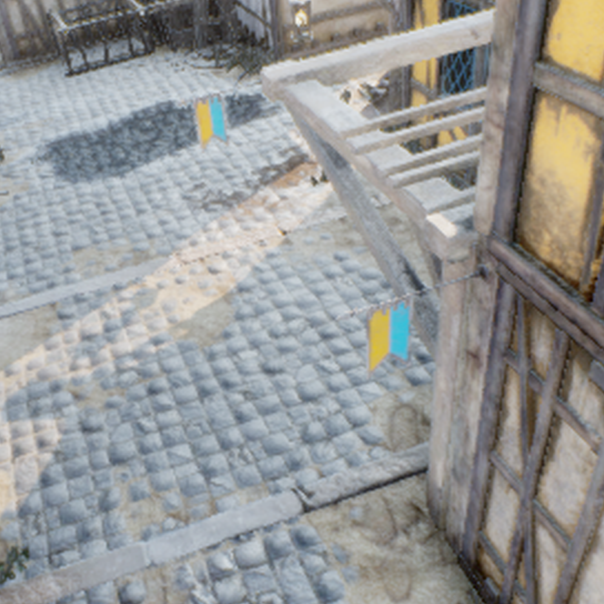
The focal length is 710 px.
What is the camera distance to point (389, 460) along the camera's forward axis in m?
6.64

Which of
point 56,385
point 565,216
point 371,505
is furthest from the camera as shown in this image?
point 56,385

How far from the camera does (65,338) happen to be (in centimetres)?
818

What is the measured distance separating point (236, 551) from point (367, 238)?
2.81m

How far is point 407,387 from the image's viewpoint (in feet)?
24.1

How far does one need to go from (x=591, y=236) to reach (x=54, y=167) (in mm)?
10265

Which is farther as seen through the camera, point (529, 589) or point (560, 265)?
point (529, 589)

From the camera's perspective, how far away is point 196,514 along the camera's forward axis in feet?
20.5

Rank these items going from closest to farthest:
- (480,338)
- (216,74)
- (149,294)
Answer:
(480,338) → (149,294) → (216,74)

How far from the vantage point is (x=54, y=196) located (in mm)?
10912

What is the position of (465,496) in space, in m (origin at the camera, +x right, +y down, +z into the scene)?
(1.12, 1.40, 5.39)

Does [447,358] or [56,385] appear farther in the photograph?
[56,385]

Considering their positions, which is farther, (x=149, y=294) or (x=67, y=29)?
(x=67, y=29)

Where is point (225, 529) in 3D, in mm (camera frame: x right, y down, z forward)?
(-700, 1967, 6107)

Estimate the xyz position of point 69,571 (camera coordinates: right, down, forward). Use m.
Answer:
(-2.00, 2.30, 5.81)

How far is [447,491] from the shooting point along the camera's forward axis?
576cm

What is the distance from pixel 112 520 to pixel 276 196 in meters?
5.62

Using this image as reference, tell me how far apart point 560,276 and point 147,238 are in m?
7.09

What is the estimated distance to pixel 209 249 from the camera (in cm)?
943

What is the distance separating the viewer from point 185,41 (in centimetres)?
1549

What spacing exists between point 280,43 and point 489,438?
37.1 ft

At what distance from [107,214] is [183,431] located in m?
4.61

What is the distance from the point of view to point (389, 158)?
5.13 m
